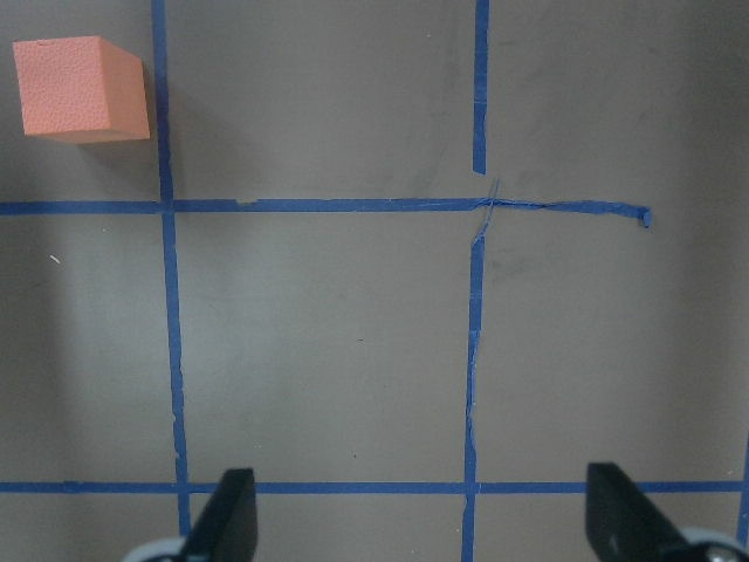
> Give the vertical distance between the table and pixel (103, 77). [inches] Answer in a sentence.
Its height is 2.3 inches.
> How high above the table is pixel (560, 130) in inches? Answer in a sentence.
Its height is 0.0 inches.
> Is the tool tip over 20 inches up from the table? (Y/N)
N
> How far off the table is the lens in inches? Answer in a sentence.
The camera is at 17.0 inches.
